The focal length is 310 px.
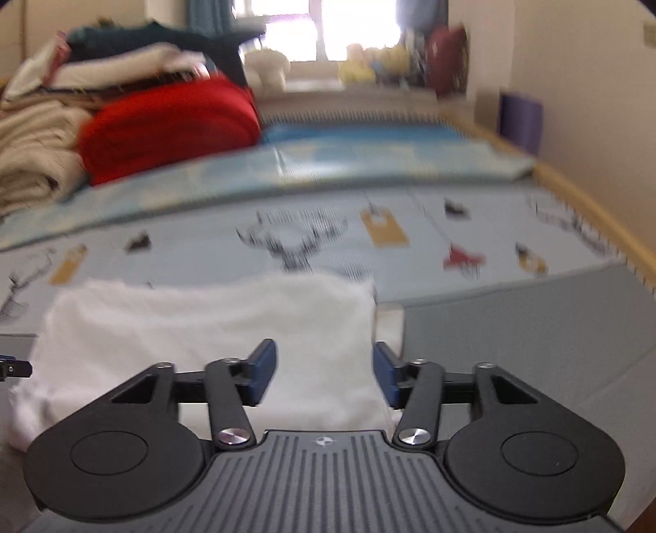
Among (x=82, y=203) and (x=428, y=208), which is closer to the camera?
(x=428, y=208)

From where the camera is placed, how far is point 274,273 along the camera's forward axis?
0.41 metres

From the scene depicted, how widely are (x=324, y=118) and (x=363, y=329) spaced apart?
1.14 m

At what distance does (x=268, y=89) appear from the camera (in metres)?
1.12

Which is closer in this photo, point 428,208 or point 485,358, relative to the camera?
point 485,358

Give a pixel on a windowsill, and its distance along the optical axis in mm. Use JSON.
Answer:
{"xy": [349, 85], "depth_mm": 1123}

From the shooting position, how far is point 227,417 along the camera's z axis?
6.4 cm

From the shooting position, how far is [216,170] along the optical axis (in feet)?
2.36

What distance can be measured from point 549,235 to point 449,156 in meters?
0.41

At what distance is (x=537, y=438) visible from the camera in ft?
0.16

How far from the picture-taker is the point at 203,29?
1.22 metres

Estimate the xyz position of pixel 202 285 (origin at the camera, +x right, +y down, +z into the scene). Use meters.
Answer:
(-0.168, 0.013, 0.398)

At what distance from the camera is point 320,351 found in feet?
0.96

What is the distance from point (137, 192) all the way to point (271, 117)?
72.9cm

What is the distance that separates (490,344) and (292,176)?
1.741ft

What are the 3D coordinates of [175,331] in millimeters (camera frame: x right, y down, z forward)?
(-176, 65, 326)

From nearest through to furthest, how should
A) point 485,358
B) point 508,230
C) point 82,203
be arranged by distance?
1. point 485,358
2. point 508,230
3. point 82,203

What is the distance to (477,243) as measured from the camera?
0.46m
